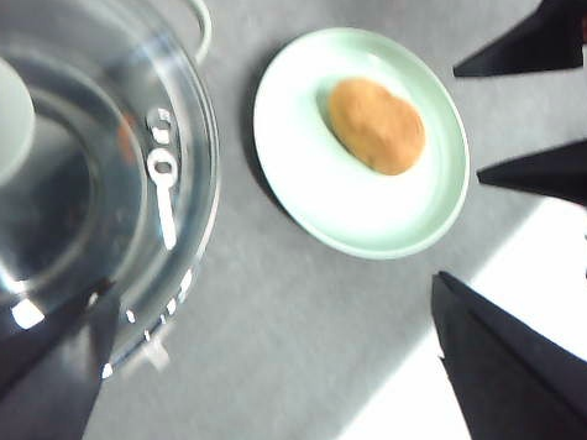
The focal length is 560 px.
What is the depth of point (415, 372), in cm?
44.6
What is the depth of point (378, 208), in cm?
47.8
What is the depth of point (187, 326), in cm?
39.8
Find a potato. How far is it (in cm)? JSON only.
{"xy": [378, 125], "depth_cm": 46.0}
